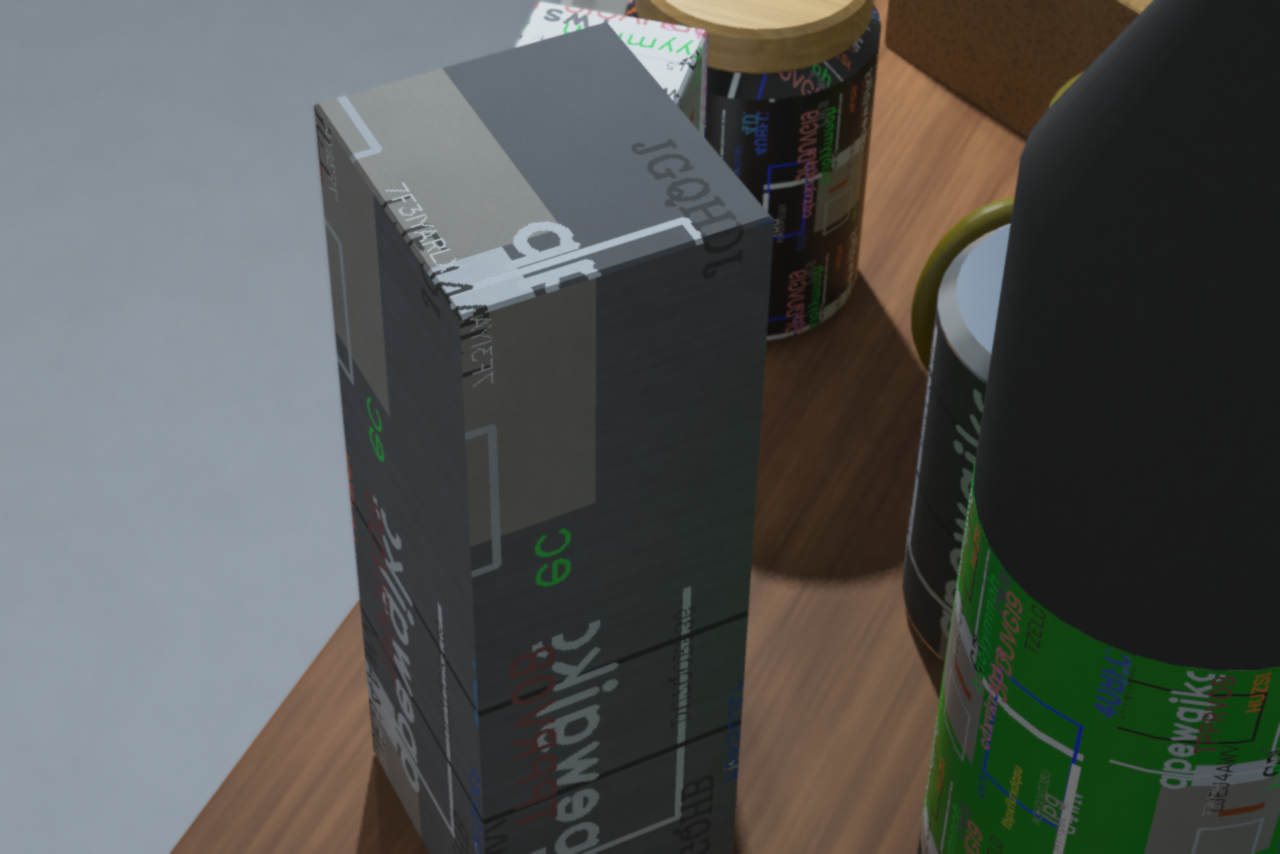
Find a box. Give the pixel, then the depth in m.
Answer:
(549, 446), 0.503 m

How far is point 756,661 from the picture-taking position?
683 millimetres

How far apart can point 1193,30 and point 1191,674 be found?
12.6 centimetres

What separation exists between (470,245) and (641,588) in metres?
0.098

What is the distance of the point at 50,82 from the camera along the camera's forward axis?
6.768 ft

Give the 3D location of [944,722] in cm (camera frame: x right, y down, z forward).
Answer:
(6.5, 6.4, 55.4)

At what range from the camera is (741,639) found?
0.575m

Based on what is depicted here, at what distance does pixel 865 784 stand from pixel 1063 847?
5.10 inches

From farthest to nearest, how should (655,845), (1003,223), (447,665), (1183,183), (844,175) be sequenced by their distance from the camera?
(844,175) → (1003,223) → (655,845) → (447,665) → (1183,183)

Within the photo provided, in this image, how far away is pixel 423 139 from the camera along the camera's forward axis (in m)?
0.507

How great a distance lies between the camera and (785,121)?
27.90 inches

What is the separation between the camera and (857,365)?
0.767 m

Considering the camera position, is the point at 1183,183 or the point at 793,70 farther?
the point at 793,70

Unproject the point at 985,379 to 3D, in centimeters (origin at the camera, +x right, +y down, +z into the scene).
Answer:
(8.2, -1.1, 60.8)

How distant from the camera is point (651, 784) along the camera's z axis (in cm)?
59.6

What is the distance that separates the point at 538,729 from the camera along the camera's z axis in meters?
0.562

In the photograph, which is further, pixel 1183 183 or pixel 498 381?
pixel 498 381
